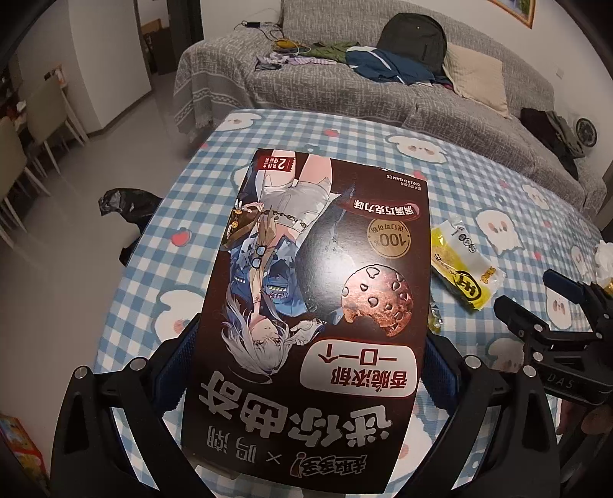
[request] From where this photo was taken, how far away is the point at (391, 402)?
Options: 1.3 inches | 0.3 inches | 0.6 inches | 2.7 inches
[reply] 2.7 inches
[request] Can you tell me whether the point at (110, 322) or the point at (438, 187) is closer to the camera?
Options: the point at (110, 322) | the point at (438, 187)
[reply] the point at (110, 322)
[request] Quick one: how much further out is the point at (211, 62) than the point at (236, 115)?
Options: 8.6 inches | 5.6 inches
[reply] 8.6 inches
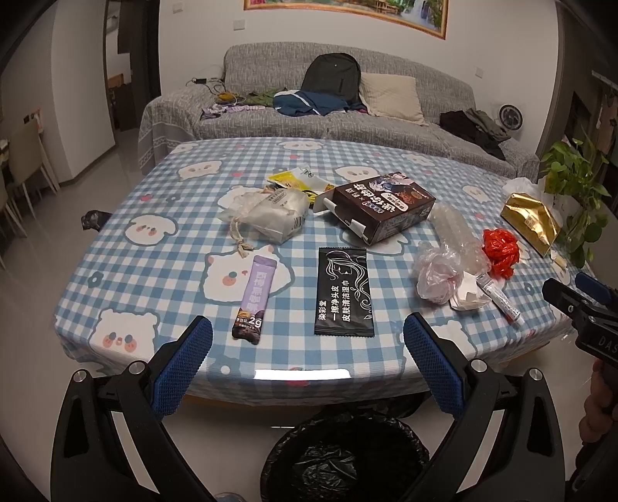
[request] From where this photo was taken, how far away is the point at (243, 216)?
Options: 11.4 inches | 20.3 inches
[reply] 11.4 inches
[request] Can you tell me whether the point at (293, 156) or the point at (452, 129) is closer to the camera?
Options: the point at (452, 129) | the point at (293, 156)
[reply] the point at (293, 156)
[request] Quick one: how much further out is the point at (326, 111) than the point at (348, 345)?
Options: 34.4 inches | 74.8 inches | 50.7 inches | 110.3 inches
[reply] 34.4 inches
